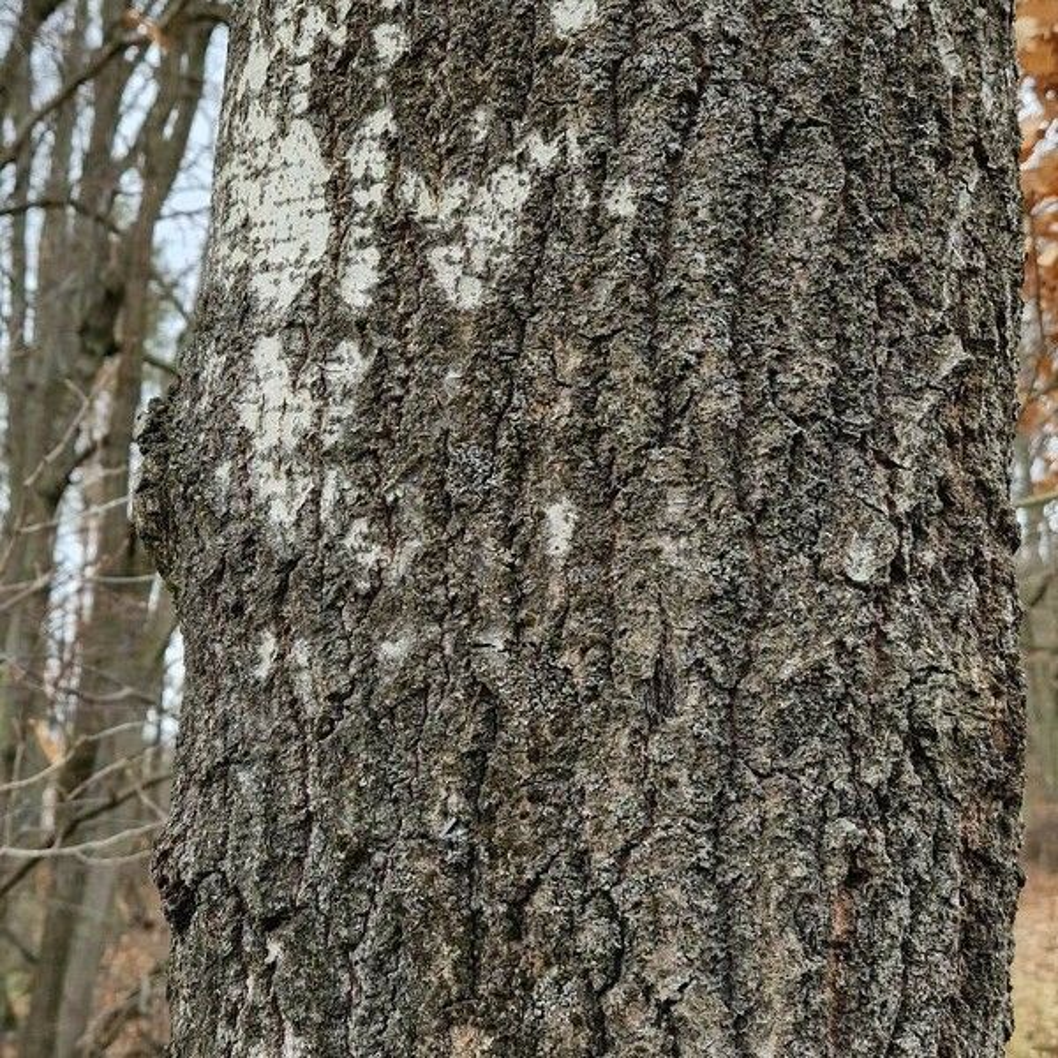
how far apart the knot on trunk seen at (157, 487) and pixel (464, 224)
Give it in cm. ~22.3 cm
is the camera less than 40 cm away from pixel (355, 418)
Reply YES or NO. NO.
quick check: the knot on trunk seen at (157, 487) or pixel (686, 900) closer to cam? Pixel (686, 900), I think.
What depth would a depth sensor at the camera report for pixel (464, 224)? Give it in cm. That's 93.7 cm.
what is distance of pixel (528, 575) to the camera
Give it in cm. That's 90.8 cm.
